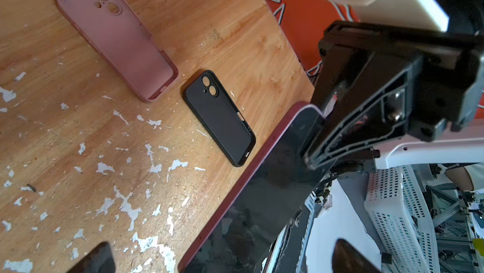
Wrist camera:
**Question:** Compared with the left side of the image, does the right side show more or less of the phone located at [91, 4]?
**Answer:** Less.

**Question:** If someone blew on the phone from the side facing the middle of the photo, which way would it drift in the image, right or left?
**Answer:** Left.

